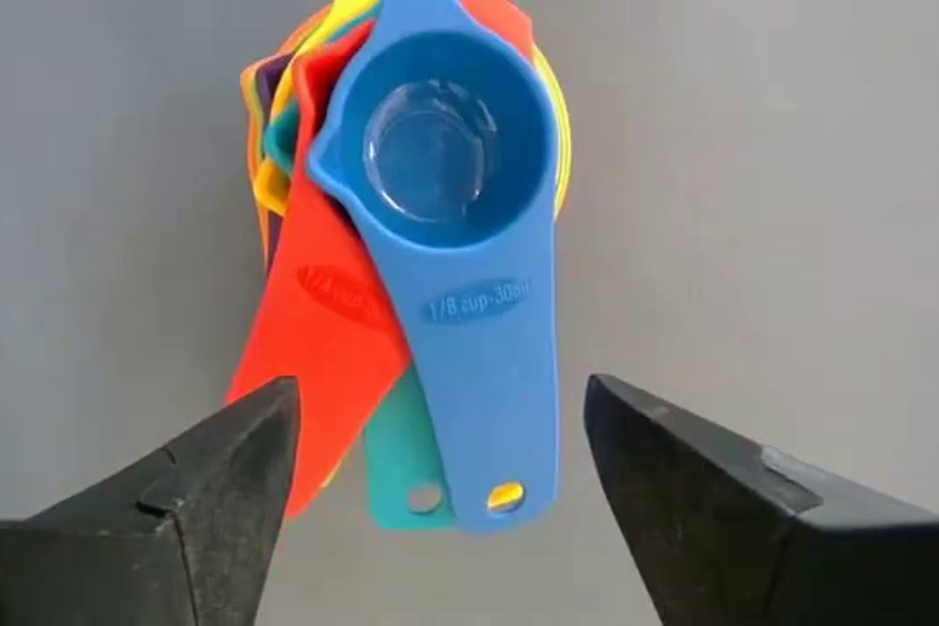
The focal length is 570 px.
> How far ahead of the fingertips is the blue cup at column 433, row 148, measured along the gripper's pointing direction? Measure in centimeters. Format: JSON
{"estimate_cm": 5.7}
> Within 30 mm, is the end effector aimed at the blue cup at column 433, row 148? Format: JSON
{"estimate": false}
